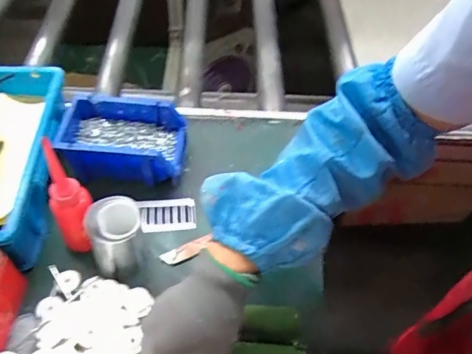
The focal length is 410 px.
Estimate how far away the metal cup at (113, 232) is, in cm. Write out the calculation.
Endpoints: (115, 195), (115, 278)
Real size: about 9.4 cm
Size in pixels = 278 - 195 = 83 px
Depth = focal length * real size / size in pixels = 410 * 9.4 / 83 = 46.4 cm
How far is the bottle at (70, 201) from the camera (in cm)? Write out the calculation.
Endpoints: (44, 137), (89, 251)
Real size: about 13.3 cm
Size in pixels = sqrt((89 - 44)^2 + (251 - 137)^2) = 123 px
Depth = focal length * real size / size in pixels = 410 * 13.3 / 123 = 44.3 cm
